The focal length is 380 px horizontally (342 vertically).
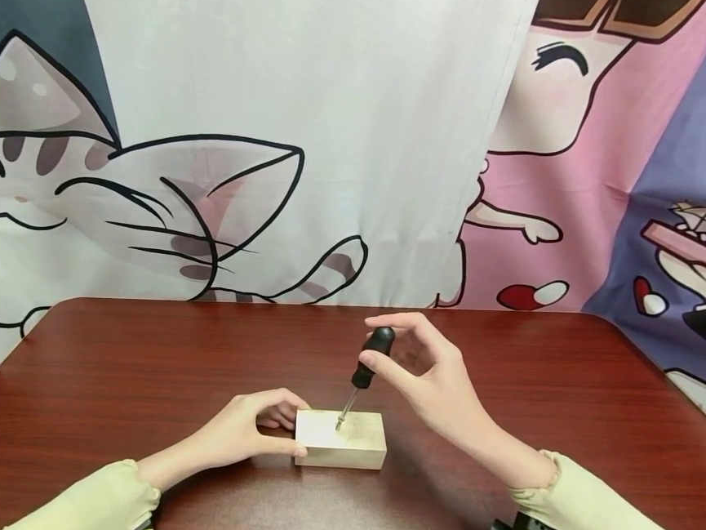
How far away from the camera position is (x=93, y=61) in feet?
1.32

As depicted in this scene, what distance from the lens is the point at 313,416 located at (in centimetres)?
44.5

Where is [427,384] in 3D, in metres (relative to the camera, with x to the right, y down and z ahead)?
(0.062, 0.114, 0.344)

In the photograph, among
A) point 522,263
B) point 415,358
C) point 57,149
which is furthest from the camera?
point 522,263

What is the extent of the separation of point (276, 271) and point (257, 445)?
0.31 m

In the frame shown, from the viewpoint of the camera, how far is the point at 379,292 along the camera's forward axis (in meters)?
0.69

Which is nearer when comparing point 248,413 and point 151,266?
point 248,413

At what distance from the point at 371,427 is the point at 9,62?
2.073ft

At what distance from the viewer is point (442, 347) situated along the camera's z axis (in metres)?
0.35

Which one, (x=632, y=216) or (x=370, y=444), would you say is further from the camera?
(x=632, y=216)

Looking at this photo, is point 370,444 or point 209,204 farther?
point 209,204

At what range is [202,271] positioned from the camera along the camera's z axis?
0.61 metres

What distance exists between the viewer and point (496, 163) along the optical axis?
0.56m

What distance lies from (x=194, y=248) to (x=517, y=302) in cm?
57.6

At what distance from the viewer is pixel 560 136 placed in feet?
1.79

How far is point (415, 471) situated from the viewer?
457 millimetres

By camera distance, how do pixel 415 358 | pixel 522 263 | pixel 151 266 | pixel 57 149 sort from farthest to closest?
1. pixel 522 263
2. pixel 151 266
3. pixel 57 149
4. pixel 415 358

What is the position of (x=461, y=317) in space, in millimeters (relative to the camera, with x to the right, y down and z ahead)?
(194, 107, 739)

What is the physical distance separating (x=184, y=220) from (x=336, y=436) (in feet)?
1.27

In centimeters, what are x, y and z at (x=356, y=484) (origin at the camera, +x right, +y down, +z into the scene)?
(0.2, 27.5, 43.8)

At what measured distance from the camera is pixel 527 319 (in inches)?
29.08

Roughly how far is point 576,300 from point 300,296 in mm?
483

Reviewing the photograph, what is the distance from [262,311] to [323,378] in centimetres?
19.5
